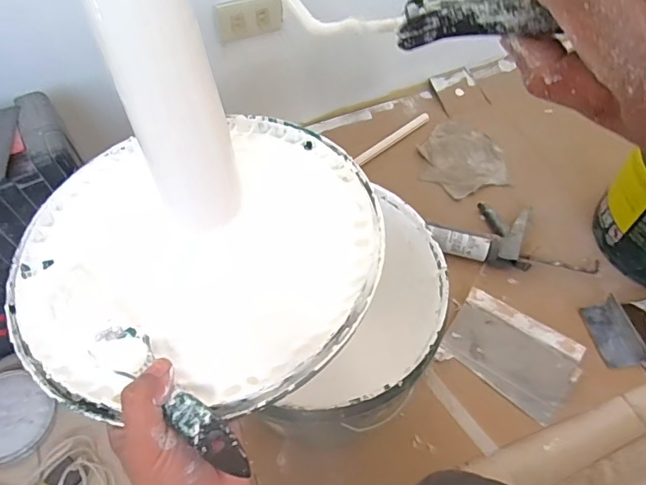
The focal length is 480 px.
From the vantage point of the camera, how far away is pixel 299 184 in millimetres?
436

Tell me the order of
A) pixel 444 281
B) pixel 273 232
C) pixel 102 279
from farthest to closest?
pixel 444 281, pixel 273 232, pixel 102 279

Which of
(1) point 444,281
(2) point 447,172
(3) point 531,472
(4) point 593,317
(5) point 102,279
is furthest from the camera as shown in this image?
(2) point 447,172

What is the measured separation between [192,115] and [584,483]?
0.722m

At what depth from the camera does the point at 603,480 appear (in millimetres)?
711

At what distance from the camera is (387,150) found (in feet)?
3.799

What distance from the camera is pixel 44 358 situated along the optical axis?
0.341 meters

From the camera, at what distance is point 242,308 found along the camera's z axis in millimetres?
363

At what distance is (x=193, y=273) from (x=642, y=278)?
34.21 inches

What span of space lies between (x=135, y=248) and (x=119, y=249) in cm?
1.3

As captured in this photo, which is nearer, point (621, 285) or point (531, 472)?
point (531, 472)

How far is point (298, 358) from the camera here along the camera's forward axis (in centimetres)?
32.6

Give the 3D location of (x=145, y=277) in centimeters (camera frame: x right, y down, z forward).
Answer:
(-14.1, 2.8, 37.5)

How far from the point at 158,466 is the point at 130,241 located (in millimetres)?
201

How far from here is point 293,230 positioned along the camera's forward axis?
408 millimetres

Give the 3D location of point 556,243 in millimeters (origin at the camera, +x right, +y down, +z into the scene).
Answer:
(491, 3, 1033)

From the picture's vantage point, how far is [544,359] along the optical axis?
2.696 ft

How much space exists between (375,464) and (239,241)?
0.508m

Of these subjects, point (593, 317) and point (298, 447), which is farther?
point (593, 317)

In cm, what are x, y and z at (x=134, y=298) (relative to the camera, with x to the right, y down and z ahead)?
(-14.1, 4.2, 35.4)

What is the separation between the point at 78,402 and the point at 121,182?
0.216 m

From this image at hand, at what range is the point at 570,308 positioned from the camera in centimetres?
89.3

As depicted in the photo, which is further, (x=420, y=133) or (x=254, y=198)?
(x=420, y=133)
